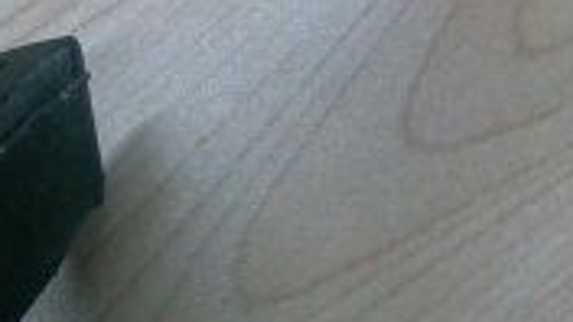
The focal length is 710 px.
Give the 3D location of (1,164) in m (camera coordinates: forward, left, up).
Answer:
(0.071, 0.026, 0.000)

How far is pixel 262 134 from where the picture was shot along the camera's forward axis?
101 mm

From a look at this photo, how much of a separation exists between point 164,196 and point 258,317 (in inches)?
0.82

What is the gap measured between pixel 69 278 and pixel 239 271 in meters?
0.022

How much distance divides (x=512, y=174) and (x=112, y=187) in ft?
0.181

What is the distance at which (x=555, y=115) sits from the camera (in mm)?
96

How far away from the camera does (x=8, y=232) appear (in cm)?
7.4

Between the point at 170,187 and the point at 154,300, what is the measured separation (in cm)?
1.5

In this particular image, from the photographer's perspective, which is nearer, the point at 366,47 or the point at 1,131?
the point at 1,131

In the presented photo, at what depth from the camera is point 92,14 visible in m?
0.110

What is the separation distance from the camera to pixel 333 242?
96 millimetres

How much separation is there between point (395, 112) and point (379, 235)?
18mm

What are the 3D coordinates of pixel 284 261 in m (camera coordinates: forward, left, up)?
(0.096, 0.000, -0.013)

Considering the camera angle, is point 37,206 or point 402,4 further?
point 402,4

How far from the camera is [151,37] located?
10.8 cm

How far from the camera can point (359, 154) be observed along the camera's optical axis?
99 mm

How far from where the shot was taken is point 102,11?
110mm

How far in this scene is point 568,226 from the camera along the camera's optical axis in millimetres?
92

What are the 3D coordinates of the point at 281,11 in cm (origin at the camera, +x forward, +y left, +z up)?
(10.6, 0.1, 2.3)

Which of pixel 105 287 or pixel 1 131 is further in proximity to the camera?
pixel 105 287

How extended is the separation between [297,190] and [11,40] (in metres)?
0.050
